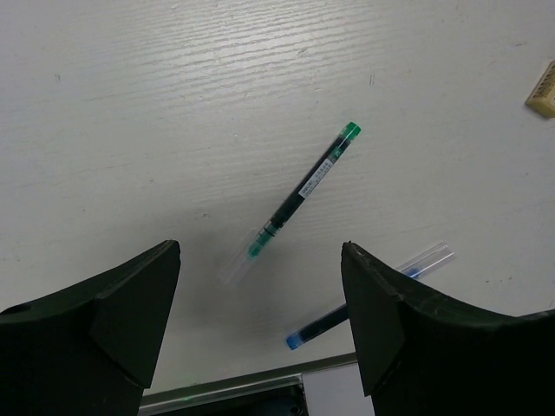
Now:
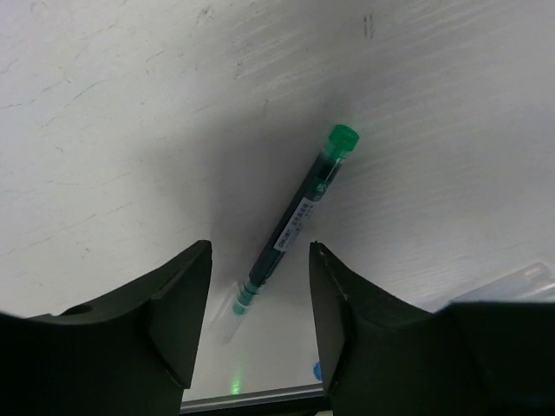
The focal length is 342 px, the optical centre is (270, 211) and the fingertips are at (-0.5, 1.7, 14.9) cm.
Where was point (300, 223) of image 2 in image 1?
[319, 176]
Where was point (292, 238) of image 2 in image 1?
[312, 188]
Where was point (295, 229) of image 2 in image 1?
[315, 180]
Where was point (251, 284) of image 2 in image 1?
[272, 226]
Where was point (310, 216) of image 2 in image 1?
[327, 172]
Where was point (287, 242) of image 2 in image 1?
[308, 190]
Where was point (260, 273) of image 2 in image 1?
[282, 215]
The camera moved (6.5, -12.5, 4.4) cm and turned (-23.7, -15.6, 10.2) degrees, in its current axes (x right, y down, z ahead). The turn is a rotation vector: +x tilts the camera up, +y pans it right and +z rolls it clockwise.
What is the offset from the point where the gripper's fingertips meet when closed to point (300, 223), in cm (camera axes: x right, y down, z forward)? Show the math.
In image 1: (319, 176)
Lens distortion: small
Without the rotation = (319, 176) rotated by (23.7, 15.6, -10.2) degrees = (414, -14)
Parallax in y = -14 - 223 = -237 px
Pixels from centre = -14 - 211 = -225 px
Depth = (focal length * move down - pixels from centre * move ahead) / parallax = (342 * (-12.5) - (-225) * 4.4) / (-237) = (-4275 - (-990)) / (-237) = -3285 / (-237) = 13.9 cm
Right of the camera = (x - centre x) * depth / focal length = (300 - 270) * 13.9 / 342 = 1.2 cm
Down from the camera = (y - centre y) * depth / focal length = (223 - 211) * 13.9 / 342 = 0.5 cm
Offset = (right, down, depth) - fingertips = (1.2, 0.5, 13.9) - (-0.5, 1.7, 14.9) = (1.7, -1.2, -1.0) cm
Is that point where the fingertips would close? maybe
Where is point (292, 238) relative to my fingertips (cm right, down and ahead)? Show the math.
In image 1: (312, 188)
Lens distortion: small
Without the rotation = (312, 188) rotated by (23.7, 15.6, -10.2) degrees = (406, 5)
Parallax in y = 5 - 238 = -233 px
Pixels from centre = 5 - 211 = -206 px
Depth = (focal length * move down - pixels from centre * move ahead) / parallax = (342 * (-12.5) - (-206) * 4.4) / (-233) = (-4275 - (-906.4)) / (-233) = -3368.6 / (-233) = 14.5 cm
Right of the camera = (x - centre x) * depth / focal length = (292 - 270) * 14.5 / 342 = 0.9 cm
Down from the camera = (y - centre y) * depth / focal length = (238 - 211) * 14.5 / 342 = 1.1 cm
Offset = (right, down, depth) - fingertips = (0.9, 1.1, 14.5) - (-0.5, 1.7, 14.9) = (1.4, -0.6, -0.4) cm
Is that point where the fingertips would close? yes
